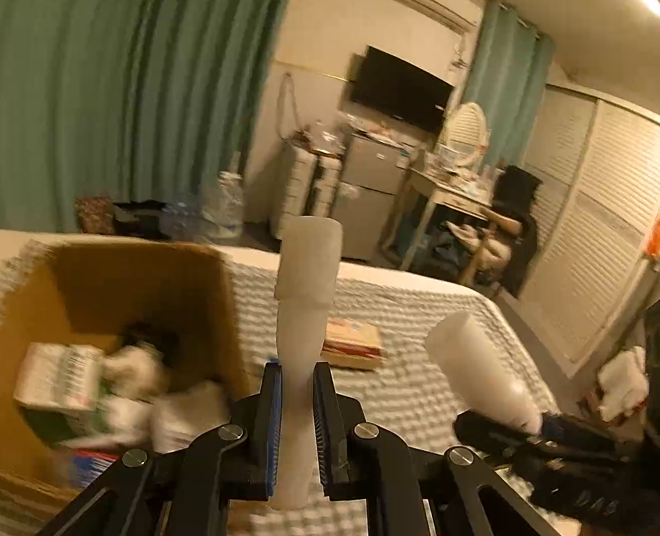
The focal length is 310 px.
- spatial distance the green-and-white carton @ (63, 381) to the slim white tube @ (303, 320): 246mm
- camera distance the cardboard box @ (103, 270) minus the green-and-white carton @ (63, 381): 102mm
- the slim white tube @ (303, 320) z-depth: 113mm
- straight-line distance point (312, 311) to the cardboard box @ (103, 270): 304mm
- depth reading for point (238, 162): 1959mm
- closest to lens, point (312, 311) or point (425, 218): point (312, 311)
